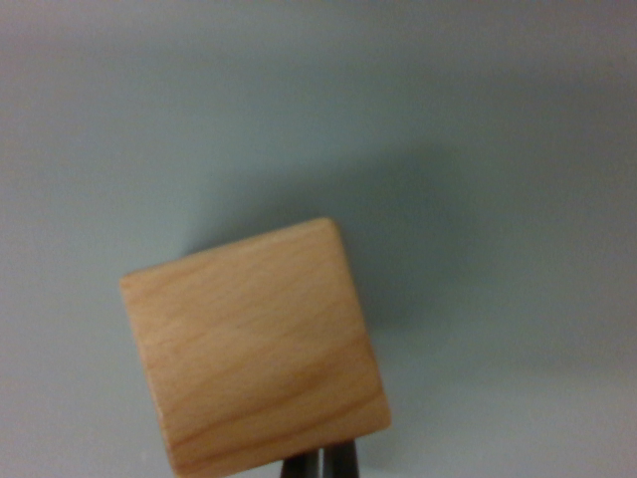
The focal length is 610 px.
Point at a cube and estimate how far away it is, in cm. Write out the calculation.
Location: (254, 349)
Endpoints: (148, 382), (363, 320)
Size in the image = √((363 − 148)² + (382 − 320)²) = 224 px
True size ≈ 4.3 cm
Distance from the camera = focal length × true size ÷ size in the image = 610 × 4.3 ÷ 224 = 11.7 cm
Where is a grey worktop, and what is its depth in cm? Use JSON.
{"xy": [478, 119], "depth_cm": 15.9}
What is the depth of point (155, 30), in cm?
15.7
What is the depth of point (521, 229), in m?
0.161
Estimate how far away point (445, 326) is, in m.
0.162
